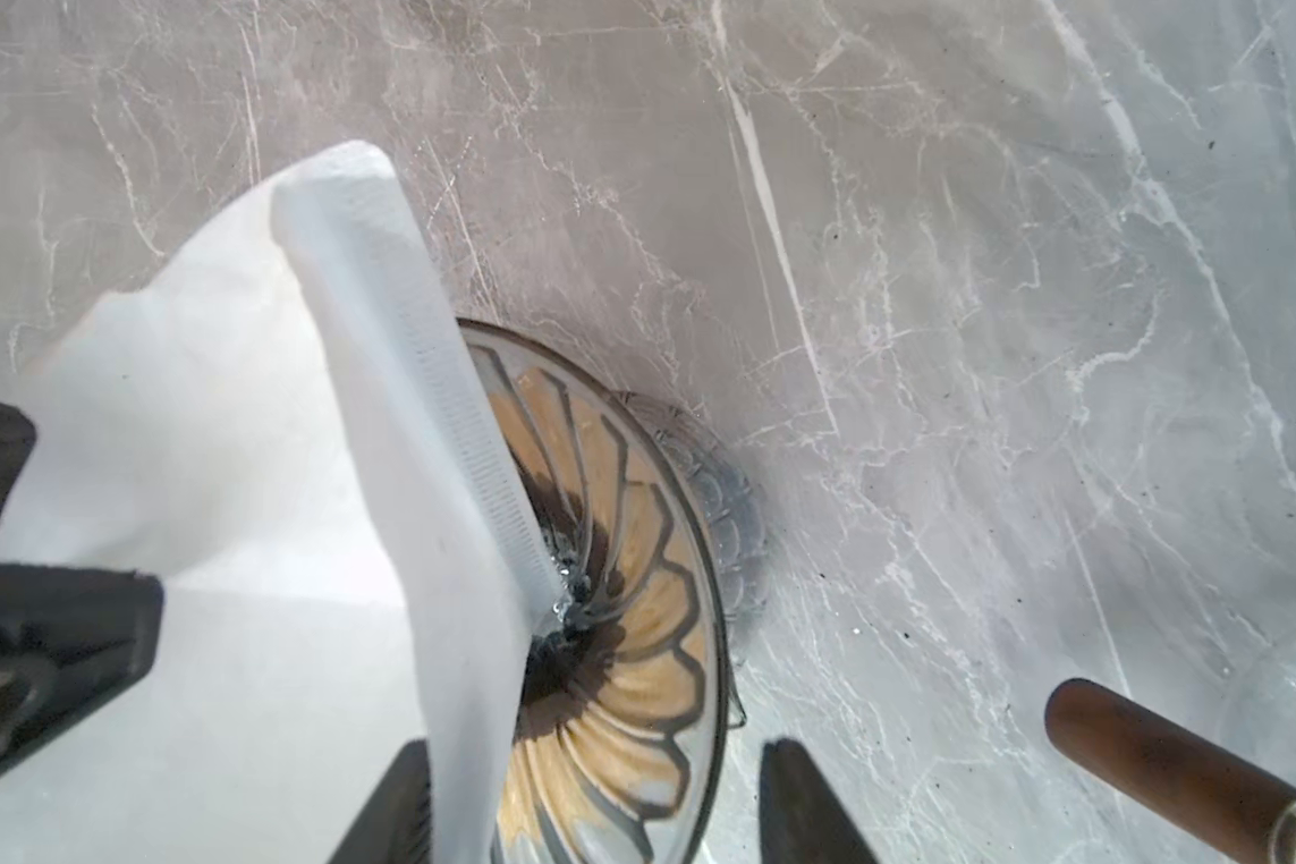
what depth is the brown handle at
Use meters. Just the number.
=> 0.185
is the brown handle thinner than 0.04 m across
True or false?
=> True
